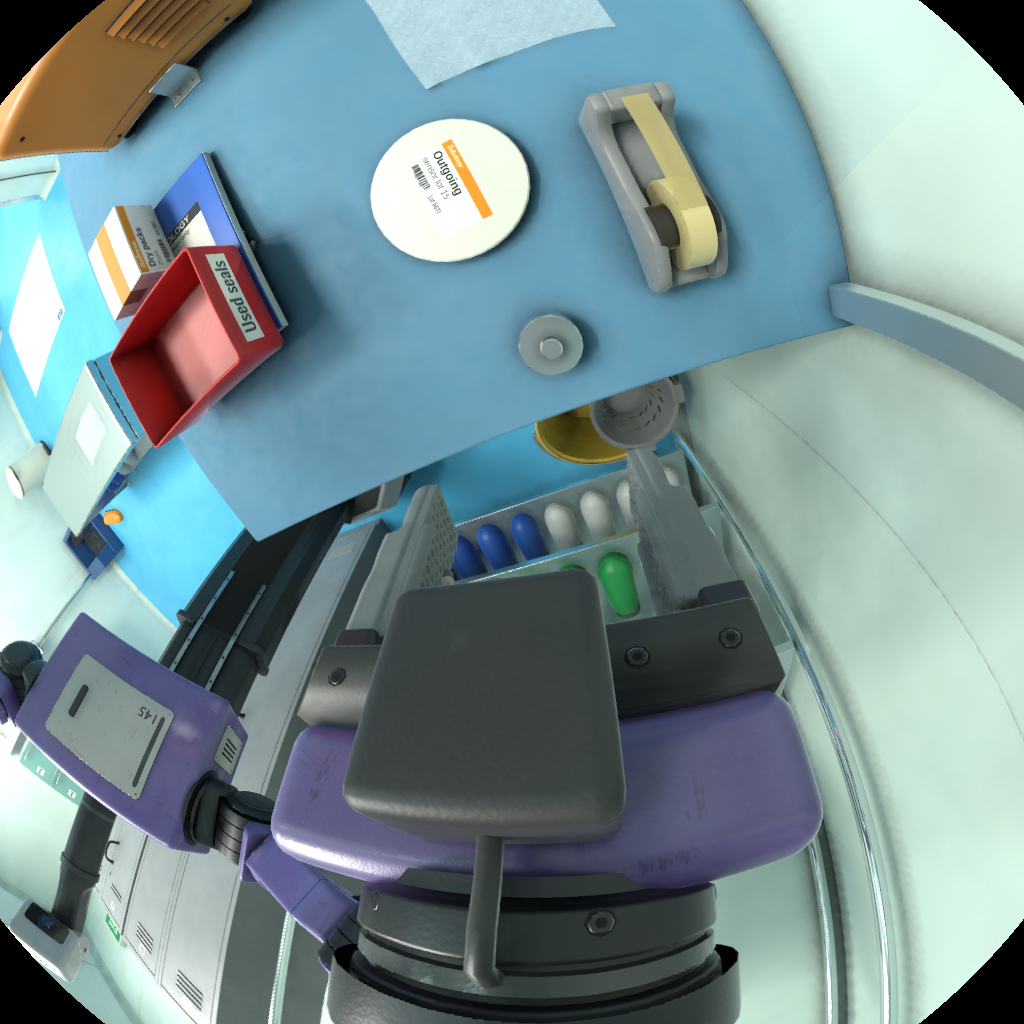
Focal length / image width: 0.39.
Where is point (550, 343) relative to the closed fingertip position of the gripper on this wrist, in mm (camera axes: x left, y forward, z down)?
(-17, 102, -112)

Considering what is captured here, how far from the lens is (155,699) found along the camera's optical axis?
1.130 feet

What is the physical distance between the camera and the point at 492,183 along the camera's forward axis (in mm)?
208

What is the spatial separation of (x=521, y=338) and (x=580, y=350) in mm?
44

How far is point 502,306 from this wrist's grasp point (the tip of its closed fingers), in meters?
0.192

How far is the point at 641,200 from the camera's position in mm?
189

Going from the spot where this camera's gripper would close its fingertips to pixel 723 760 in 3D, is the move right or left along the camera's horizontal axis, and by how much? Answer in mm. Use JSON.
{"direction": "right", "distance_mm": 21}

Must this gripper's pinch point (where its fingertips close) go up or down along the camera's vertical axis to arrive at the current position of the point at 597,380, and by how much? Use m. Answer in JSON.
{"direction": "up", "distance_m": 0.102}

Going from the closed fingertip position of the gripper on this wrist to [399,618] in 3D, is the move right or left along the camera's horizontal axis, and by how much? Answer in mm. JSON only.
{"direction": "left", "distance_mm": 26}

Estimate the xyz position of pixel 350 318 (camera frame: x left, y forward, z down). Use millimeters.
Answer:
(134, 281, -160)

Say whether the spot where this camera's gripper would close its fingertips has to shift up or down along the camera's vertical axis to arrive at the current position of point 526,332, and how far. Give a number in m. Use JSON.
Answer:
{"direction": "up", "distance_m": 0.124}

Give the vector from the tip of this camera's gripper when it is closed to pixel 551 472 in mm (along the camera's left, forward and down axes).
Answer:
(-125, 1177, -128)

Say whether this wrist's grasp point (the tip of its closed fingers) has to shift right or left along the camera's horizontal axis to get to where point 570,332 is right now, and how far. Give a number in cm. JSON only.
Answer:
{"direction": "right", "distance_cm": 3.3}

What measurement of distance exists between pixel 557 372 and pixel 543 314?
0.046 m

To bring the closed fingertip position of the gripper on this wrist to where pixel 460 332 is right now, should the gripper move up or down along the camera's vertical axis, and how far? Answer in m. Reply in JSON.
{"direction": "up", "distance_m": 0.136}

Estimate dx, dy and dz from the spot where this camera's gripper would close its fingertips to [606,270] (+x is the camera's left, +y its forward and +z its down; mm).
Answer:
(-61, 96, -176)

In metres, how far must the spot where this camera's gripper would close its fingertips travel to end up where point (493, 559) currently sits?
1.183

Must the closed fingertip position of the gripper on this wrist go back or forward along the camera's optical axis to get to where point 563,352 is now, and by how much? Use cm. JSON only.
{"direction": "forward", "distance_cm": 11.7}

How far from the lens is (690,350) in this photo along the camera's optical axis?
0.284m

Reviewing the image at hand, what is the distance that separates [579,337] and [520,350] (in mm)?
45
